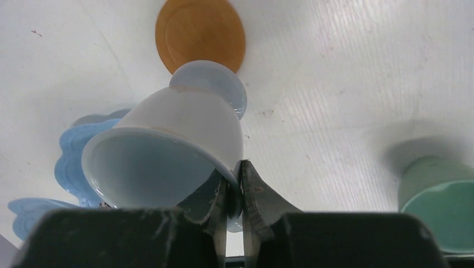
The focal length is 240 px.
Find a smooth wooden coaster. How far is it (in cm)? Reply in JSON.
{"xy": [199, 33], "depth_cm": 22.7}
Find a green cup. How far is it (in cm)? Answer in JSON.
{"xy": [436, 184], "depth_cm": 19.7}
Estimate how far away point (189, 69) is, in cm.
19.0
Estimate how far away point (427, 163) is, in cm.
23.1
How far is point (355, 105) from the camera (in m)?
0.236
